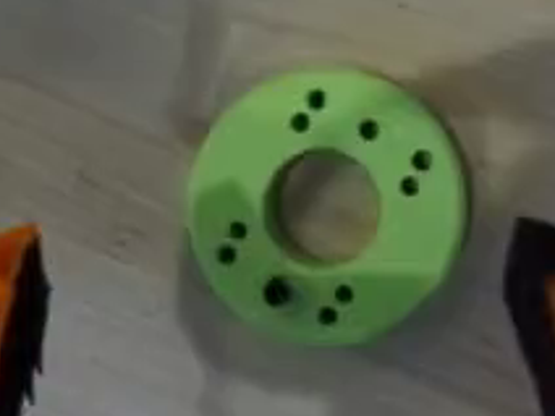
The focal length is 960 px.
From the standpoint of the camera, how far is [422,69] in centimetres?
31.1

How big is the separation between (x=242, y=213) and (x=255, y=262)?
0.016m

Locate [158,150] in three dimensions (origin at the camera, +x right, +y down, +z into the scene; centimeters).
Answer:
(-4.1, -2.0, 33.0)

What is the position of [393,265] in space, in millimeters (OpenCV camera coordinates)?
(36, 18, 298)

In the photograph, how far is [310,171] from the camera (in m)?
0.317

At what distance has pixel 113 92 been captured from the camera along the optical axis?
33.1cm

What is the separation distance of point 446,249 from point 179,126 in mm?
100

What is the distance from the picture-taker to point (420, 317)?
31.8cm

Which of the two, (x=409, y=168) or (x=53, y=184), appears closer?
(x=409, y=168)

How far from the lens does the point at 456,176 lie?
0.958 ft

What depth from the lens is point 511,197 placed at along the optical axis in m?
0.309

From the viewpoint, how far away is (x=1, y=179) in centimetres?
34.1

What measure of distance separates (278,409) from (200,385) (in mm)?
29

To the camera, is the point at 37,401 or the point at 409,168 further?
the point at 37,401

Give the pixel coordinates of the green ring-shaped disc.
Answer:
(328,205)

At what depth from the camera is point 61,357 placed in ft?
1.121

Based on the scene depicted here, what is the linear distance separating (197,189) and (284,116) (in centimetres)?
3.7

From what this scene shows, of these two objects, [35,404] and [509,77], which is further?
[35,404]
